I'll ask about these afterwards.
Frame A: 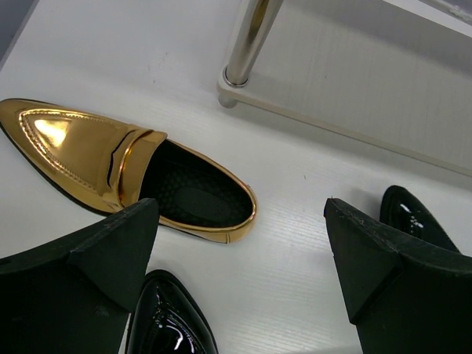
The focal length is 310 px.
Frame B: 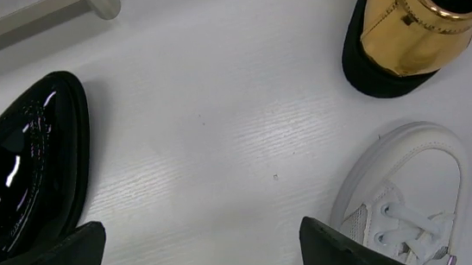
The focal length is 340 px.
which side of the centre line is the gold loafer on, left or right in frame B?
right
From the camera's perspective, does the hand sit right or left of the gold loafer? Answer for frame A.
right
